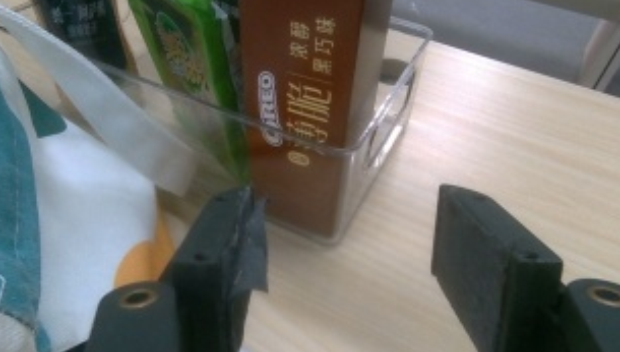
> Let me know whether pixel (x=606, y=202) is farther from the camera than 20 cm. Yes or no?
yes
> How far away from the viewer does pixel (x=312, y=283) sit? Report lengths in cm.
25.1 cm
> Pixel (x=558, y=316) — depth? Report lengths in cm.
6.9 cm
